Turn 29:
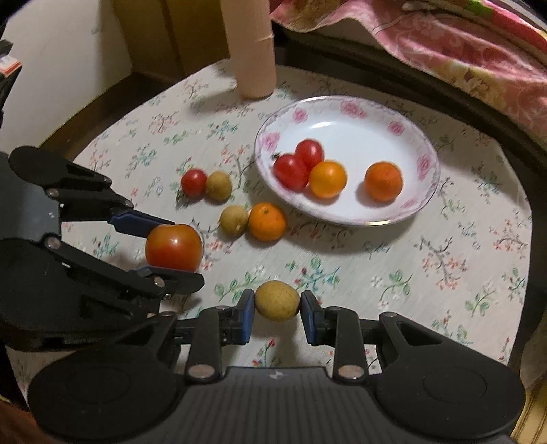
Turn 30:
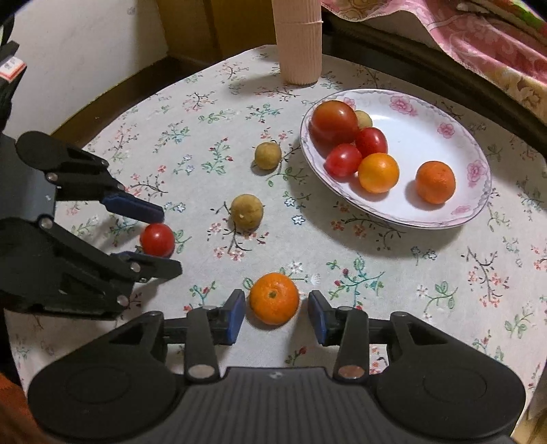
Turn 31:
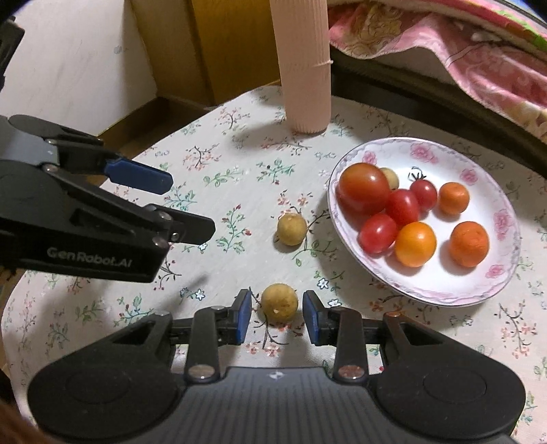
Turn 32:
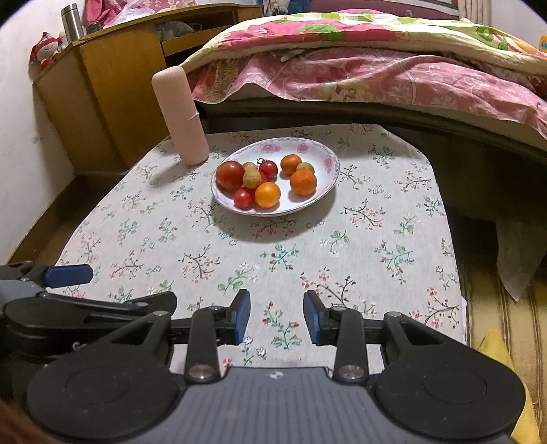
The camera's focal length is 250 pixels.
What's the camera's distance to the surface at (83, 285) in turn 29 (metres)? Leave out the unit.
0.082

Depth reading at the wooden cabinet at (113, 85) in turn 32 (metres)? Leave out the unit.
0.592

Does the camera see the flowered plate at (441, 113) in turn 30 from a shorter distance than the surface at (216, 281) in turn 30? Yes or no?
no

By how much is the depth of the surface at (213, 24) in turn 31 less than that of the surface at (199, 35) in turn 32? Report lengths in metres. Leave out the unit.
0.339

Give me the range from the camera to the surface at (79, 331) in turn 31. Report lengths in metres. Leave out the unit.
0.181

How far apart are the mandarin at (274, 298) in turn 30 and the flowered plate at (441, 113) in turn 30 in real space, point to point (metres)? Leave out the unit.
0.260

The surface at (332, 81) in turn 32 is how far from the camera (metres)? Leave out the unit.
0.350

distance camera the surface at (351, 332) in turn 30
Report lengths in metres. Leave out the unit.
0.079

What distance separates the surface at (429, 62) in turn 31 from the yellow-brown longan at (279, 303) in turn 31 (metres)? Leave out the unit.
0.304

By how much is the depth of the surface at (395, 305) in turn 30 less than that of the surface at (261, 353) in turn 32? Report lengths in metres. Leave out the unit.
0.061

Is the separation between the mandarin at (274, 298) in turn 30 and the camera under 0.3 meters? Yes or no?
yes

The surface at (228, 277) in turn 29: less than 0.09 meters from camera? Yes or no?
no

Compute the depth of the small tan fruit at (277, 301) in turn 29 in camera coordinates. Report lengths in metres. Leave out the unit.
0.133

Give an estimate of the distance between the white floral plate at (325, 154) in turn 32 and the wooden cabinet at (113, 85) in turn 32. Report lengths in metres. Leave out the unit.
0.741

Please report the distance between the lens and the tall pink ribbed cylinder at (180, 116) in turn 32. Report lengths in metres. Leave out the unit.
0.372

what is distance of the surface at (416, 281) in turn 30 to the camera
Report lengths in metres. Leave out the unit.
0.167

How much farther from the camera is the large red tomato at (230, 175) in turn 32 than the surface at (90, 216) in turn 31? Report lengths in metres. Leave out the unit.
0.261

